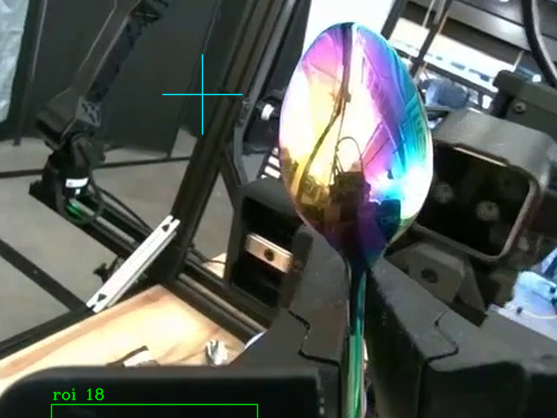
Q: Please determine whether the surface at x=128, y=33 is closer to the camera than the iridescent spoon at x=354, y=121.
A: Nope.
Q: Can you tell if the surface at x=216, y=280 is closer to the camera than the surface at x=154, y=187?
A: Yep.
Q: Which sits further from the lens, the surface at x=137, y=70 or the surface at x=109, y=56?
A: The surface at x=137, y=70.
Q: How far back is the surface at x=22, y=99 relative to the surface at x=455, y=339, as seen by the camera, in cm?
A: Around 255.5 centimeters.
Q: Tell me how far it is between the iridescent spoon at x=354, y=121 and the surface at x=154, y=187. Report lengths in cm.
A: Around 308.8 centimeters.
